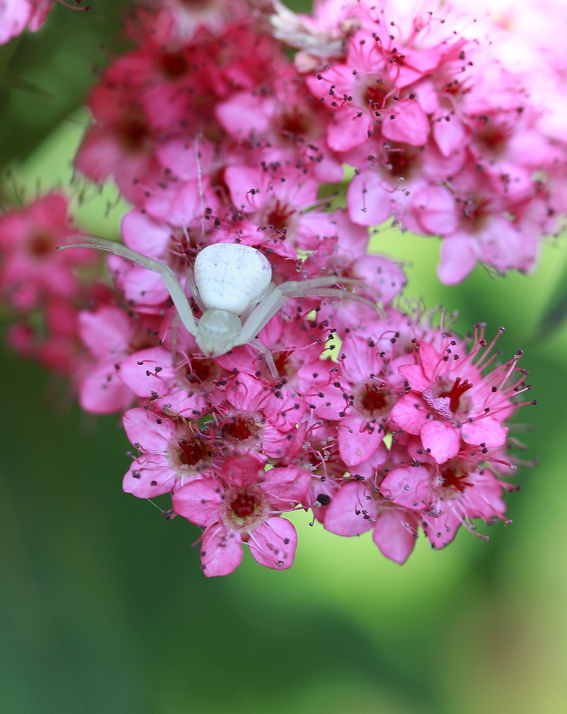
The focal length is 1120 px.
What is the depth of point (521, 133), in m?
0.071
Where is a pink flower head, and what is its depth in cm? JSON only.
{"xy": [243, 512], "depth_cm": 6.0}
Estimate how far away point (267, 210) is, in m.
0.065
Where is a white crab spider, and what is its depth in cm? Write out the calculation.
Pixel: (229, 293)
Edges: (62, 247), (374, 305)
Size in the image = sqrt((374 - 62)**2 + (305 - 247)**2) = 317 px
Physical size ~ 1.7 cm
Depth = focal length * physical size / size in the image = 1120 * 1.7 / 317 = 6.0 cm
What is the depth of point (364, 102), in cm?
6.7
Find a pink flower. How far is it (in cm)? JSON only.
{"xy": [456, 397], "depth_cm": 6.3}
